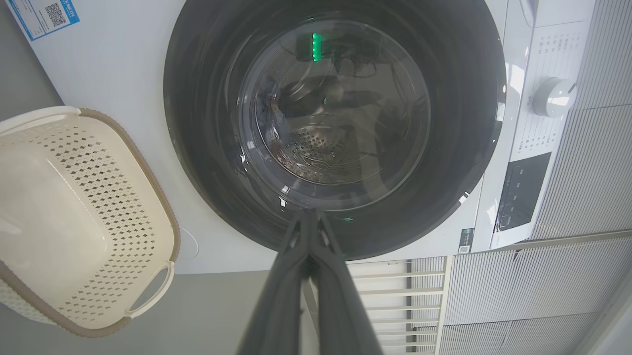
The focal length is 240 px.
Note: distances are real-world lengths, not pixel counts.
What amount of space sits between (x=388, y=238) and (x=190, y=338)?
0.625 m

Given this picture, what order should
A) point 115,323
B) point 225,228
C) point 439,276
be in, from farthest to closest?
point 439,276, point 225,228, point 115,323

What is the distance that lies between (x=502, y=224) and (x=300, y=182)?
16.14 inches

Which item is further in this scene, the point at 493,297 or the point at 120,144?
the point at 493,297

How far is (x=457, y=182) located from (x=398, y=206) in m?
0.099

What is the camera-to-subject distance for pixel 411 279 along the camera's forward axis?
1.644 meters

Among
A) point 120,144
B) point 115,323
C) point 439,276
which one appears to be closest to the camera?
point 115,323

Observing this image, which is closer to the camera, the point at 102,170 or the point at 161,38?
the point at 161,38

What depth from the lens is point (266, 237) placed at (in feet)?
1.490

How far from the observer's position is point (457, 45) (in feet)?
0.966

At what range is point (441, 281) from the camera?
158.0 centimetres

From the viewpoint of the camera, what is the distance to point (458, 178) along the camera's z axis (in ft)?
1.216

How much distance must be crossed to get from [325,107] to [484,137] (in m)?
0.240

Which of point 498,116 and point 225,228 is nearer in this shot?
point 498,116

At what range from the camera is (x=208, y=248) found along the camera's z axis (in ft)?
1.770

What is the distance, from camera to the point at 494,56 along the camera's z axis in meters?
0.296

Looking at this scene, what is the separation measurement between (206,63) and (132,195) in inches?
11.44

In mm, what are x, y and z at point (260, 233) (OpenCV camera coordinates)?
(-104, 84, 452)

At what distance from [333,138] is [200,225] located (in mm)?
333

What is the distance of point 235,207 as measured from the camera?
432mm

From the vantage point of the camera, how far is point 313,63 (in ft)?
1.193

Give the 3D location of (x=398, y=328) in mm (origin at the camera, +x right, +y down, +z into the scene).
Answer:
(643, 1098, 1870)

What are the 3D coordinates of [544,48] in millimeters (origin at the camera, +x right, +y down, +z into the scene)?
(324, -201, 323)
